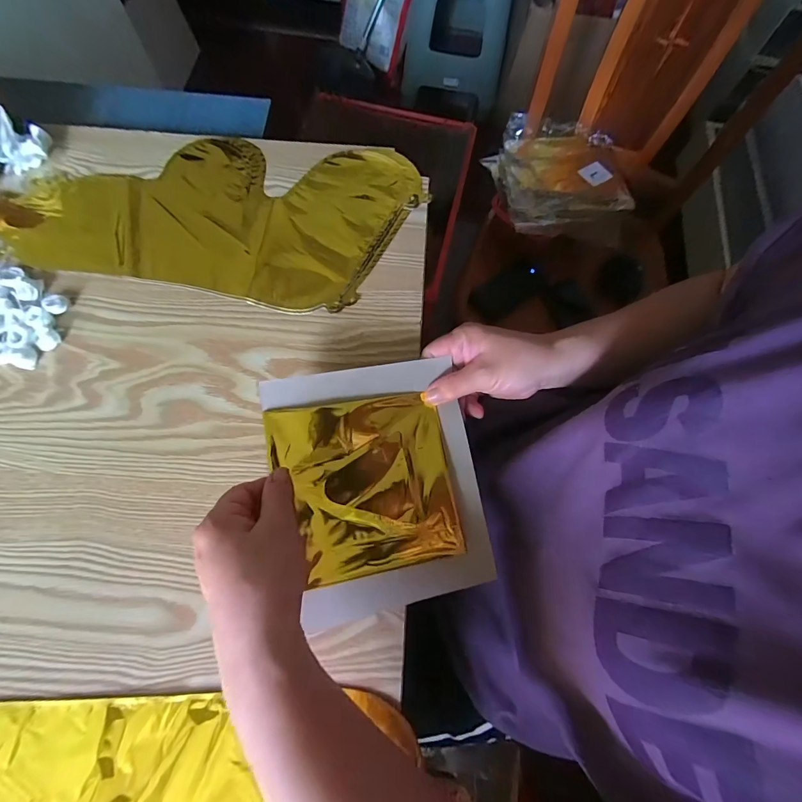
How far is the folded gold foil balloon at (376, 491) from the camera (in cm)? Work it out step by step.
Edges: (344, 400), (380, 573)
Actual size: about 14.1 cm
Size in pixels = sqrt((380 - 344)^2 + (573 - 400)^2) = 177 px
Focal length: about 380 px
Distance from the camera = focal length * actual size / size in pixels = 380 * 14.1 / 177 = 30.3 cm
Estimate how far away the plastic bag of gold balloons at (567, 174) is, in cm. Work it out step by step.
Edges: (483, 166), (618, 167)
Actual size: about 26.8 cm
Size in pixels = sqrt((618 - 483)^2 + (167 - 166)^2) = 135 px
Distance from the camera = focal length * actual size / size in pixels = 380 * 26.8 / 135 = 75.4 cm
